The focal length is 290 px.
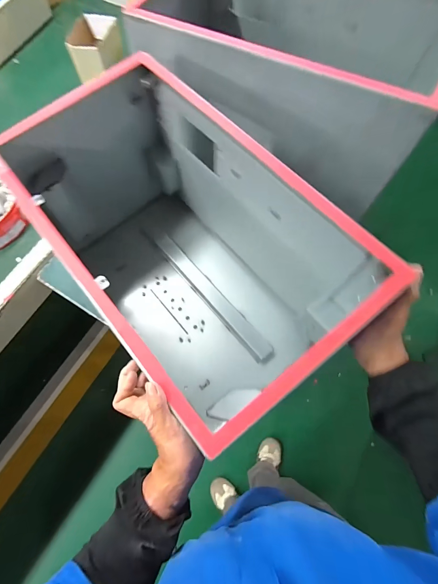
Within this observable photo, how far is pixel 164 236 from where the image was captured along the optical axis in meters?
0.717

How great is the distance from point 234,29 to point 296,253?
0.592 meters

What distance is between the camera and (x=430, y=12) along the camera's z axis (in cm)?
58.5

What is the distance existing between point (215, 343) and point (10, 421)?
1.342 meters

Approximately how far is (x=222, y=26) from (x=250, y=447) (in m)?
1.338

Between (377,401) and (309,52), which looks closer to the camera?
(377,401)

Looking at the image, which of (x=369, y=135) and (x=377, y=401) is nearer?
(x=377, y=401)

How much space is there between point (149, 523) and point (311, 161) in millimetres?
572

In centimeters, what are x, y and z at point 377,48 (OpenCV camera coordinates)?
(30.8, -47.2, 64.6)

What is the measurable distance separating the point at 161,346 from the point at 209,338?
0.108m

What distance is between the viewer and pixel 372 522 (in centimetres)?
91.4

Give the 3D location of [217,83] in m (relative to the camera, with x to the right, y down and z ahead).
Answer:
(-0.007, -0.362, 0.551)

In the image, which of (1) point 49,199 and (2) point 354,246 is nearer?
(2) point 354,246

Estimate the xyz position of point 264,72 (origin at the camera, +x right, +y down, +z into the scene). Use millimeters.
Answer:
(68, -337, 494)

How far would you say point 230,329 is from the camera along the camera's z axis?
63.5 cm

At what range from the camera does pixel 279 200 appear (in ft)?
1.453

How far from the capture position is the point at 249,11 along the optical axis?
70.5 centimetres

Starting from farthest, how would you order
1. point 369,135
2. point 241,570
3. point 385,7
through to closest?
point 385,7 > point 369,135 > point 241,570

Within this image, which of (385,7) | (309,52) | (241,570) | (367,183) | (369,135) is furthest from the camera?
(309,52)

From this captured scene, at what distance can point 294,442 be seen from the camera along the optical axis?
3.690 feet

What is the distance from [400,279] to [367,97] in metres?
0.259

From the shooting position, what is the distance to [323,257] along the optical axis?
454 mm

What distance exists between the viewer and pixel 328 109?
1.544 feet
